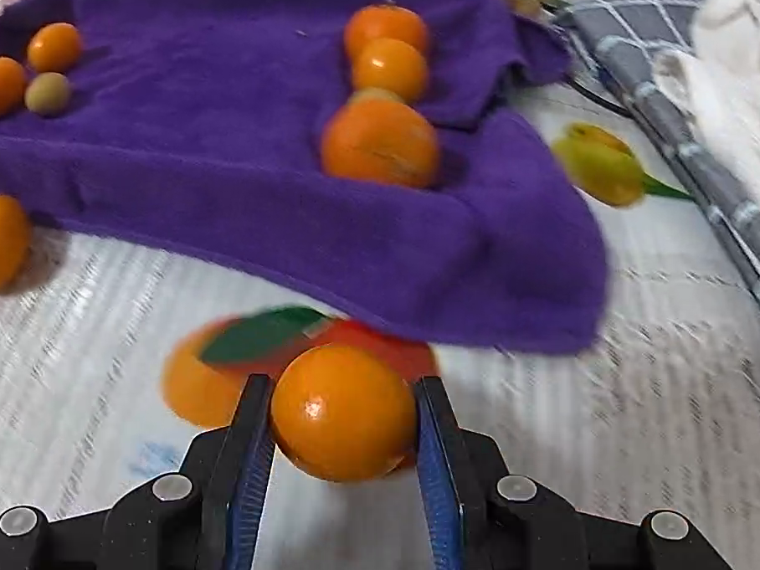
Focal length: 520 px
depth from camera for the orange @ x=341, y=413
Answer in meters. It's roughly 0.099 m from the lens.
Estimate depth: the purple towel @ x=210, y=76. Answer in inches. The purple towel @ x=210, y=76 sits about 10.1 in away.
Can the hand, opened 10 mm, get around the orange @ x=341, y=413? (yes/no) no
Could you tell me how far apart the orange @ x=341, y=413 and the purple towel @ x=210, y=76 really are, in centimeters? Approximately 21.5 cm.
